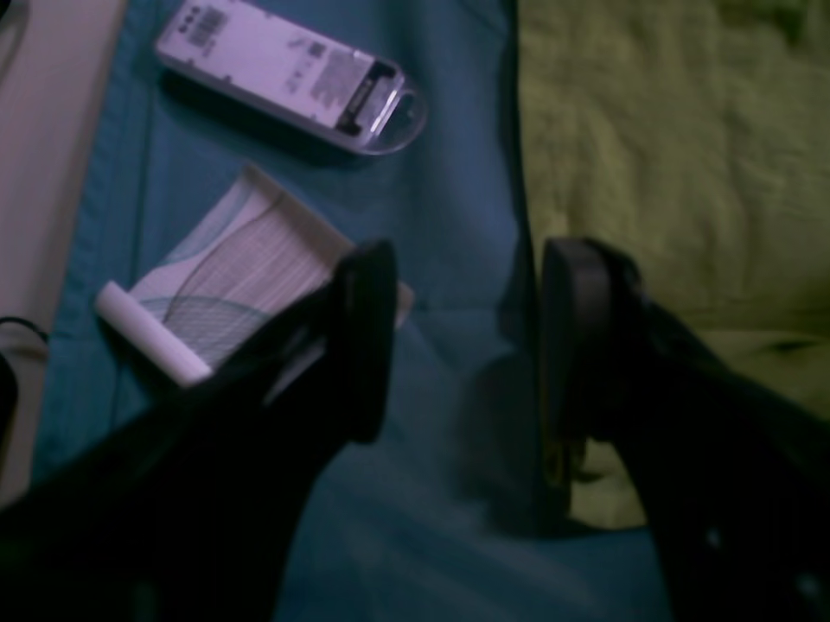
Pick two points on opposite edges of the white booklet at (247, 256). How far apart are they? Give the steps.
Actual span ≈ 10.0 cm
Edge pixels: (138, 349), (306, 207)
Span in pixels = sqrt((306 - 138)^2 + (349 - 207)^2) = 220 px
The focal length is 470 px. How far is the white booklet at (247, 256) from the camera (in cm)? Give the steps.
Distance from the camera = focal length * actual span / span in pixels = 470 * 10.0 / 220 = 21.4 cm
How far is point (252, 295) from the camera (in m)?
0.232
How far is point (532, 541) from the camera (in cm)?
20.5
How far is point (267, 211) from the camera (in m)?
0.240
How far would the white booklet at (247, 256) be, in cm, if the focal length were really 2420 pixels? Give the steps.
Distance from the camera = focal length * actual span / span in pixels = 2420 * 10.0 / 220 = 110.0 cm
